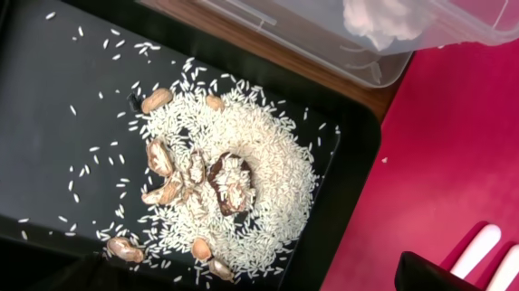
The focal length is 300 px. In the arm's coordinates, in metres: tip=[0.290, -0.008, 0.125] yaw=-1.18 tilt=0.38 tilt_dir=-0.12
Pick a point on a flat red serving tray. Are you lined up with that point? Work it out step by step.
Flat red serving tray: at (473, 154)
Spot straight below the gripper: (224, 194)
Gap right in the image: about 0.231 m
Gap up in the image: about 0.023 m
Image right, in the arm's axes = (cos(yaw), sin(yaw)) = (cos(-1.18), sin(-1.18)) = (0.381, -0.925)
Image up, in the arm's axes = (-sin(yaw), cos(yaw)) = (0.925, 0.381)
Move = gap right * image right + gap up * image up = 0.231 * (0.381, -0.925) + 0.023 * (0.925, 0.381) = (0.109, -0.205) m
Goal = tip + move = (0.290, -0.008) + (0.109, -0.205) = (0.399, -0.213) m
Distance to move = sqrt(0.109^2 + (-0.205)^2) = 0.232 m
Lined up (within 0.02 m)? 0.232 >= 0.02, so no
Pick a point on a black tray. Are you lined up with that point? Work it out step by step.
Black tray: at (28, 107)
Spot straight below the gripper: (224, 194)
Gap right in the image: about -0.126 m
Gap up in the image: about 0.056 m
Image right, in the arm's axes = (cos(yaw), sin(yaw)) = (cos(-1.18), sin(-1.18)) = (0.381, -0.925)
Image up, in the arm's axes = (-sin(yaw), cos(yaw)) = (0.925, 0.381)
Move = gap right * image right + gap up * image up = -0.126 * (0.381, -0.925) + 0.056 * (0.925, 0.381) = (0.004, 0.138) m
Goal = tip + move = (0.290, -0.008) + (0.004, 0.138) = (0.294, 0.130) m
Distance to move = sqrt(0.004^2 + 0.138^2) = 0.138 m
Lined up (within 0.02 m)? 0.138 >= 0.02, so no
